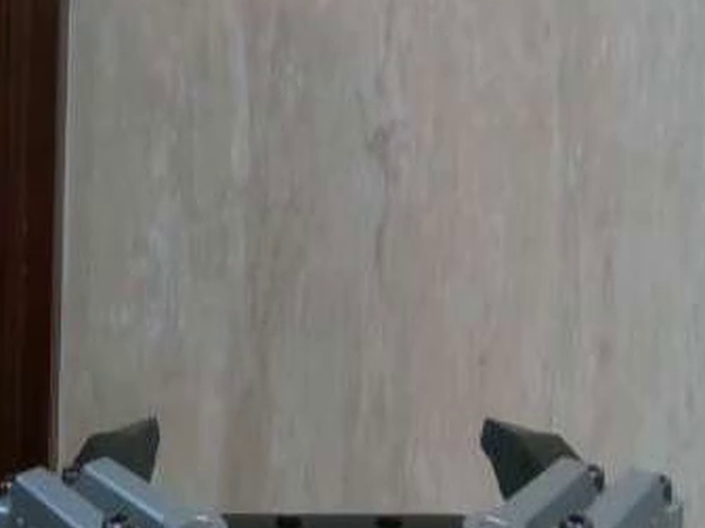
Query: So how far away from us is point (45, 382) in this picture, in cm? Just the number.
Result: 28.1
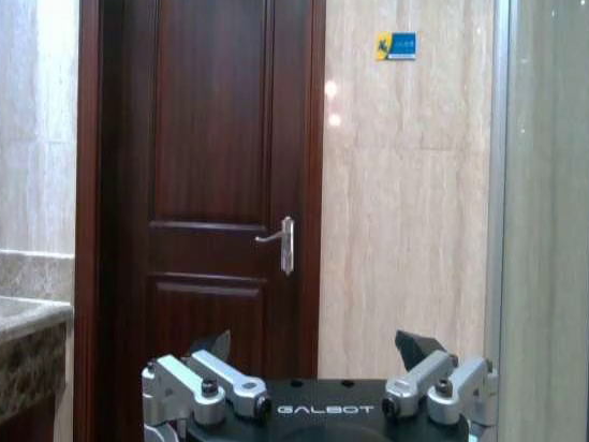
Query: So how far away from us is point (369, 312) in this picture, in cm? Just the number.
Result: 105.8
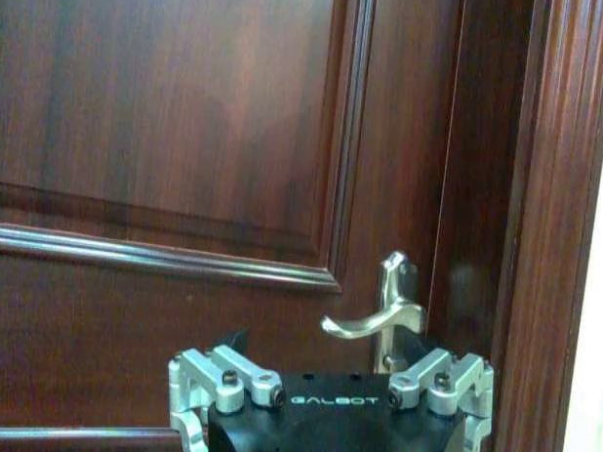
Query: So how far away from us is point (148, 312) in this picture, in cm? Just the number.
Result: 31.5
